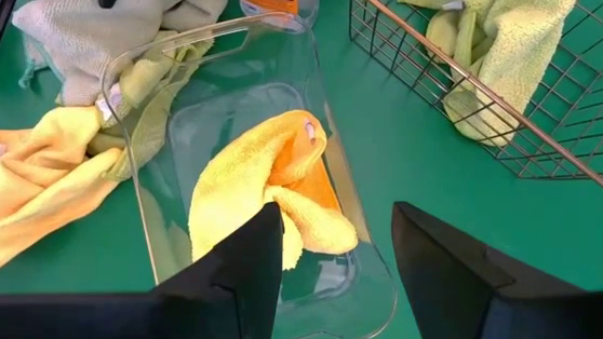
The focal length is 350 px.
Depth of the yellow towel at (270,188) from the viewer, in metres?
0.27

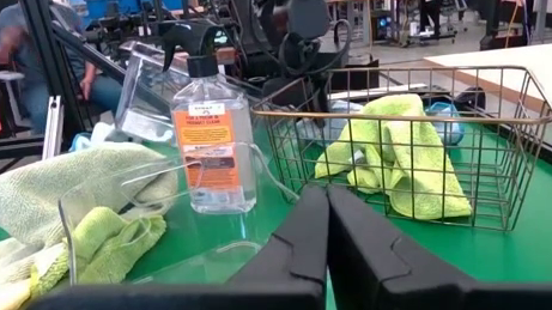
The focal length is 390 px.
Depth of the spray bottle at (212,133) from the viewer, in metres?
0.42

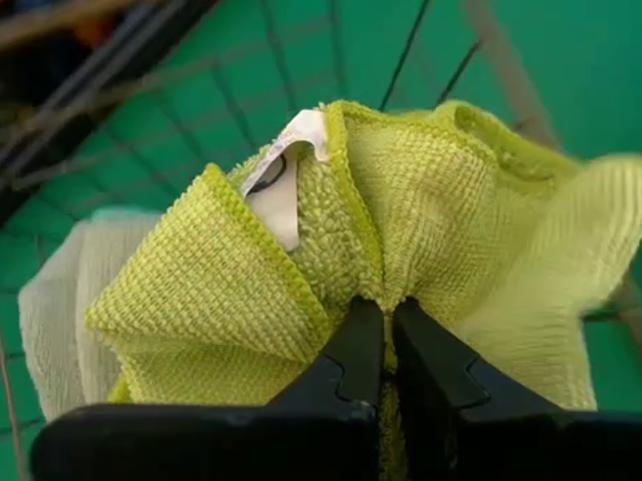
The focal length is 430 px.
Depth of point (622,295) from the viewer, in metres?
0.23

